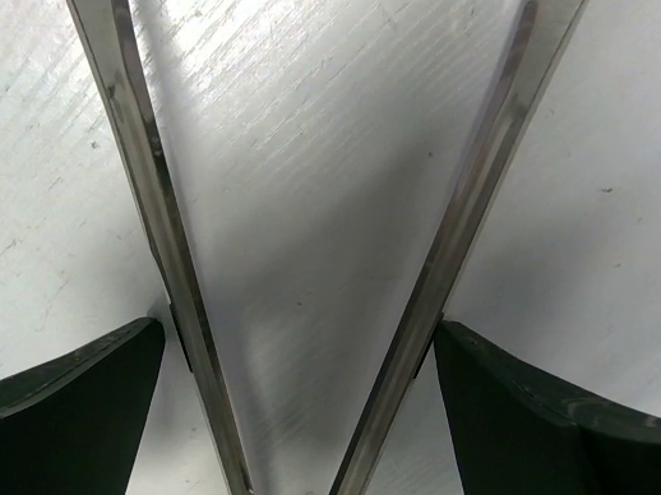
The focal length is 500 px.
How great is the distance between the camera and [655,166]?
13.7 cm

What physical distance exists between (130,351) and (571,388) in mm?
101

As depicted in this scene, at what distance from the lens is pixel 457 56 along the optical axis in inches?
4.89

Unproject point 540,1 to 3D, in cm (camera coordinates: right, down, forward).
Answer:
(4.9, -5.7, 12.1)

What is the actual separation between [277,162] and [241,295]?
40 millimetres

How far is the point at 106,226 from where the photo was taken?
0.135 meters

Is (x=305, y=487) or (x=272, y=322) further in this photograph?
(x=305, y=487)

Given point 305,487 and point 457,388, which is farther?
point 305,487

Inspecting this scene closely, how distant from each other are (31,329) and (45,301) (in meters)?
0.011

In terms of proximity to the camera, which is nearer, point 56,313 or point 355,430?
point 56,313

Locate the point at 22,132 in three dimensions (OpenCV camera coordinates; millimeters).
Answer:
(-78, -29, 125)

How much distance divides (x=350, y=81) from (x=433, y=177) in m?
0.033

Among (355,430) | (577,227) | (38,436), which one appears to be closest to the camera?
(38,436)

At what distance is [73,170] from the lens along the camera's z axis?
12.9cm

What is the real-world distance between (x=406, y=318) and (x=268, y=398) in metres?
0.052

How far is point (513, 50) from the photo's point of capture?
0.124 meters

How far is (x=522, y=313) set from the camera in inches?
5.99

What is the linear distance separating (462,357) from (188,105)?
0.092 meters

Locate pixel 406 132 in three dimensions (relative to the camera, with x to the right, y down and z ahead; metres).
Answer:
(0.019, -0.029, 0.130)

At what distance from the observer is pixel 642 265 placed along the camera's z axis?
0.148 meters

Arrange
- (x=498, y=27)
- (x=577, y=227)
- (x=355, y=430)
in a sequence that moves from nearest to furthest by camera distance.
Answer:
(x=498, y=27) → (x=577, y=227) → (x=355, y=430)

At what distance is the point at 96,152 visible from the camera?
12.8 cm

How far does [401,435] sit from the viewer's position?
0.550ft
